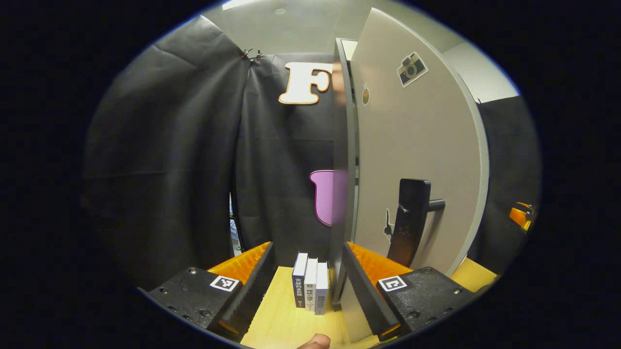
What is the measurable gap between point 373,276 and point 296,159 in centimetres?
59.6

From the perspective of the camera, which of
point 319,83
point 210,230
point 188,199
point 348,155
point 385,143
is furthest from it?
point 319,83

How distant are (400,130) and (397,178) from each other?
0.068m

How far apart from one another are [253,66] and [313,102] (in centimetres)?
46.6

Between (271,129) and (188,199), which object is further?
(271,129)

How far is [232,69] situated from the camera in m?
0.465

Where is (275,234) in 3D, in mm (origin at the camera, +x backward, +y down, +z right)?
(-664, 304, -158)

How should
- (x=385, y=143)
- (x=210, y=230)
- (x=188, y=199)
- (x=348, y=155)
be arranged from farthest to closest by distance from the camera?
(x=210, y=230) > (x=188, y=199) > (x=348, y=155) > (x=385, y=143)

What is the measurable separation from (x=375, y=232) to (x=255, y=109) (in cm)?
69.0

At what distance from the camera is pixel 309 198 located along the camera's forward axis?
654 millimetres

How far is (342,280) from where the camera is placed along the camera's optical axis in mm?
305

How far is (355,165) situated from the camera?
29.1 cm

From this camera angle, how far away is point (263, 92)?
2.017 feet

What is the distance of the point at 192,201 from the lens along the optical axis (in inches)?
13.69

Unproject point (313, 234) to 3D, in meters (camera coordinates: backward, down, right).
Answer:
(-0.661, 0.298, 0.019)

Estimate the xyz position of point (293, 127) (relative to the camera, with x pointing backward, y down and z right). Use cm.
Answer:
(-62.7, -23.7, -6.9)

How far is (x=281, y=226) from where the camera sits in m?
0.662

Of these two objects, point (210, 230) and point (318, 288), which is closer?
point (318, 288)

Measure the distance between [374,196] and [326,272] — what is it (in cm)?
35.0

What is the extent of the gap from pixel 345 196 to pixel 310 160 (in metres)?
0.354

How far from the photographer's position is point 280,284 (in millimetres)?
548

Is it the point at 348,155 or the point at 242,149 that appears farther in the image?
the point at 242,149

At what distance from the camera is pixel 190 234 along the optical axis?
0.316 meters
